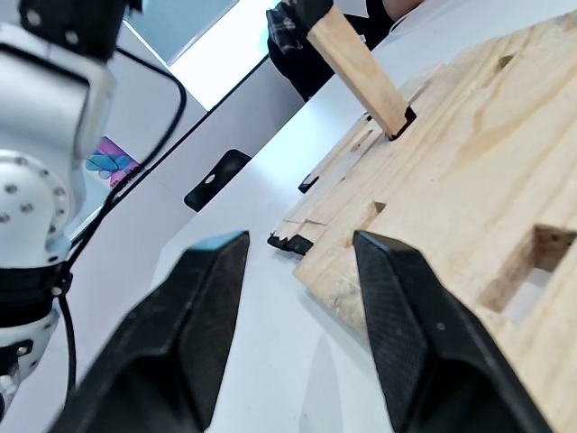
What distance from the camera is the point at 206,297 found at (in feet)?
0.21

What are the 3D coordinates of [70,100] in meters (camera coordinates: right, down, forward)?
(-0.129, -0.075, 0.159)

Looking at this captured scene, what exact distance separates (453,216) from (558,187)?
0.04 meters

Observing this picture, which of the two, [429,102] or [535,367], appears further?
[429,102]

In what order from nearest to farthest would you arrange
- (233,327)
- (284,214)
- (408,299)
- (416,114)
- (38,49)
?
1. (408,299)
2. (233,327)
3. (38,49)
4. (416,114)
5. (284,214)

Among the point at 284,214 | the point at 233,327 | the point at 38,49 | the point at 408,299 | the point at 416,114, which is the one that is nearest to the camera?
the point at 408,299

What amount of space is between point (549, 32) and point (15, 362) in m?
0.40

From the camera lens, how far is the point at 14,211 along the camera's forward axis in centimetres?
15.5

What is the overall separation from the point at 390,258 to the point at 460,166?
10.3 cm

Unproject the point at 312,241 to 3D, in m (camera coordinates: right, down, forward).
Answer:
(0.015, 0.009, 0.205)

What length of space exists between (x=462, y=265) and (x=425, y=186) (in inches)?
2.39

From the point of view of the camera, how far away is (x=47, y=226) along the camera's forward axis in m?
0.17

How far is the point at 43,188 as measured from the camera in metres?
0.16

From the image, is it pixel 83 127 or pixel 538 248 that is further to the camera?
pixel 83 127

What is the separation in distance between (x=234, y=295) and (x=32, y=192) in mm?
159

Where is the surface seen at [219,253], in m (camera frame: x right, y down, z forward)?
(-0.019, 0.006, 0.072)

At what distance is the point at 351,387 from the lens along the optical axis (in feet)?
0.43

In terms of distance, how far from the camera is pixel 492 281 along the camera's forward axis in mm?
93

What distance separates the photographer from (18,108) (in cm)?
14.9

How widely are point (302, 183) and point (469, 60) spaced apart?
192 mm

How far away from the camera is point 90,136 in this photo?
0.17 m

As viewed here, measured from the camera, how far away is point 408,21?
647mm
